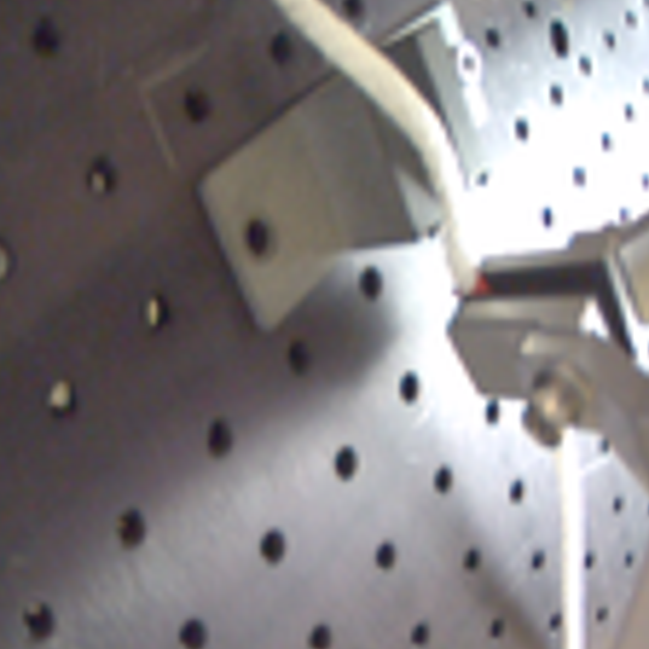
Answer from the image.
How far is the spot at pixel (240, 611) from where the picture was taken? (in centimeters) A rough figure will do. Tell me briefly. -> Along the camera's viewing axis, the spot at pixel (240, 611) is 13 centimeters out.
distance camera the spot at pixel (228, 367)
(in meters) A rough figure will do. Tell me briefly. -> The depth of the spot at pixel (228, 367) is 0.13 meters.
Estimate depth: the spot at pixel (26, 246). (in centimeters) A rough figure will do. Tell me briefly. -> The depth of the spot at pixel (26, 246) is 11 centimeters.
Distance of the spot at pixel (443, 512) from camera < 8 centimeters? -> nope
